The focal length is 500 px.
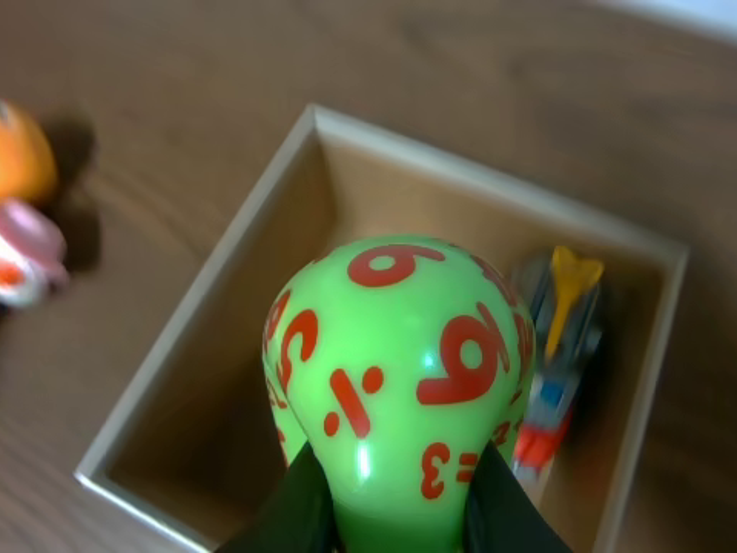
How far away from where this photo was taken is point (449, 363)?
2.76 inches

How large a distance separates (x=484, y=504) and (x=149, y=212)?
344mm

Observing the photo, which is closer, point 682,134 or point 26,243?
point 26,243

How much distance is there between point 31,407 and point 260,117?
0.245m

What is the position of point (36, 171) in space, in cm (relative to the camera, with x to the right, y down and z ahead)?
(-21.3, -6.8, 33.0)

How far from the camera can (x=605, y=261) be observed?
0.758 feet

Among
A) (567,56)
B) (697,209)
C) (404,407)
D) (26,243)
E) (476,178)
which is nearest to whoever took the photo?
(404,407)

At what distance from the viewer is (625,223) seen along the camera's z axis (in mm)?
326

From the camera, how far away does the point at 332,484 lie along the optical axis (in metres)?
0.072

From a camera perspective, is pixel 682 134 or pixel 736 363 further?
pixel 682 134

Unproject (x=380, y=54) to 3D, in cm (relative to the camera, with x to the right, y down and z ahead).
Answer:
(1.0, -18.0, 40.2)

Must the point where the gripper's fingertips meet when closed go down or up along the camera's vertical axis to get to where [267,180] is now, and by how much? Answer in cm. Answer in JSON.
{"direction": "up", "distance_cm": 7.9}

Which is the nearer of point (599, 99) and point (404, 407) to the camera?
point (404, 407)

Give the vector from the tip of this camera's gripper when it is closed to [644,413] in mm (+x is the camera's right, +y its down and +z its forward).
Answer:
(102, 19, 92)

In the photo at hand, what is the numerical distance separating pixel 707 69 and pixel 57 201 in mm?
502

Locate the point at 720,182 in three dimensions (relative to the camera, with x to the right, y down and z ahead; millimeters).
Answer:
(248, -66, 333)

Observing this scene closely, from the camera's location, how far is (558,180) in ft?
1.126

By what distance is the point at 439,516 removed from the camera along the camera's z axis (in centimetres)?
6.8

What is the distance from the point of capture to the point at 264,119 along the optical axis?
0.383 meters

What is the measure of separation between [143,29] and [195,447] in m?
0.353

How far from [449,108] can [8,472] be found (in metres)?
0.369

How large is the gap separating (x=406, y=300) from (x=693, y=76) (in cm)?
42.4

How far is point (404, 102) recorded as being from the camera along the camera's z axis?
382 millimetres

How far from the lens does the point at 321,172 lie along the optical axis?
0.889ft

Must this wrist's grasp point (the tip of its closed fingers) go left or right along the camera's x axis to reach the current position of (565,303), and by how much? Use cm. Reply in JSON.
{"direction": "right", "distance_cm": 8.5}

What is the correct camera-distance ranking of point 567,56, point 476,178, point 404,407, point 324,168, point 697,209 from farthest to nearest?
point 567,56 > point 697,209 > point 324,168 > point 476,178 > point 404,407

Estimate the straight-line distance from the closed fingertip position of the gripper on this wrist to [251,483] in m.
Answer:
0.212
